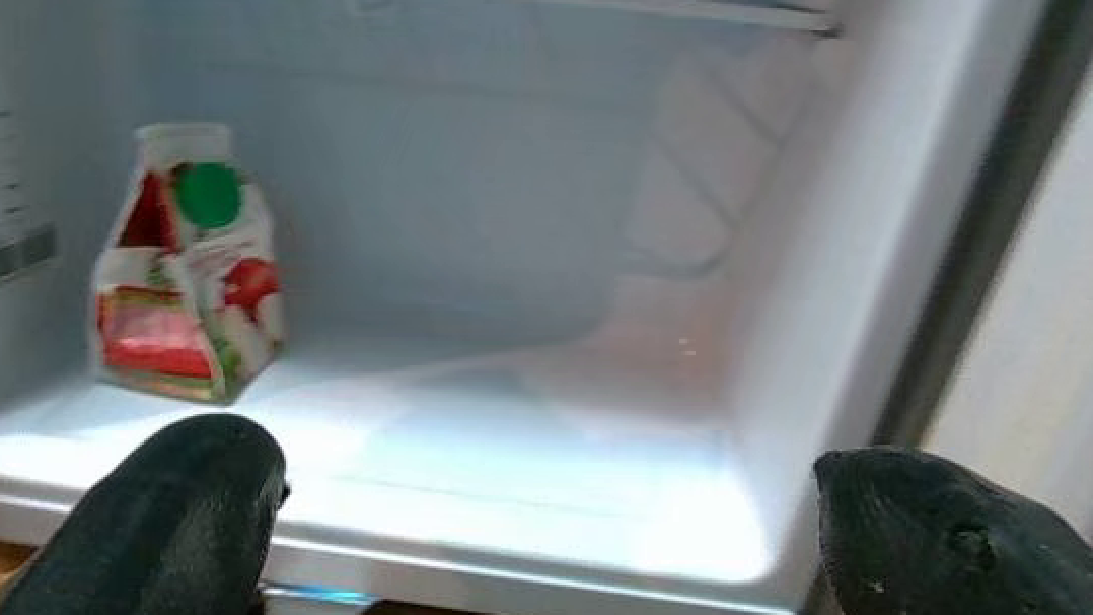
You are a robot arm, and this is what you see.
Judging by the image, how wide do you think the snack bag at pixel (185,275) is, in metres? 0.083 m
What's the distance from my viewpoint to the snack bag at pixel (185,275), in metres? 0.353 m
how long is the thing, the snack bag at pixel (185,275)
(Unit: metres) 0.119 m
